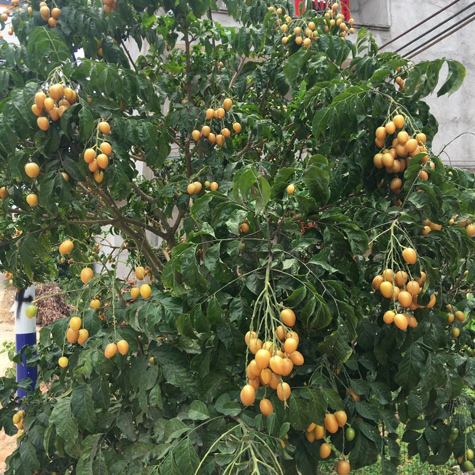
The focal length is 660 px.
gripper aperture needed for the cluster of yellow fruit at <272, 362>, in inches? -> Something like 3.0 inches.
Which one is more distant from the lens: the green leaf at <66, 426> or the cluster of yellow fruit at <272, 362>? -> The green leaf is more distant.
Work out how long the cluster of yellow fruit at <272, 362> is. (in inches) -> I make the cluster of yellow fruit at <272, 362> about 5.7 inches.
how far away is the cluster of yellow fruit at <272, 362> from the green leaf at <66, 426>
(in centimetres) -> They're about 41.1 centimetres apart.
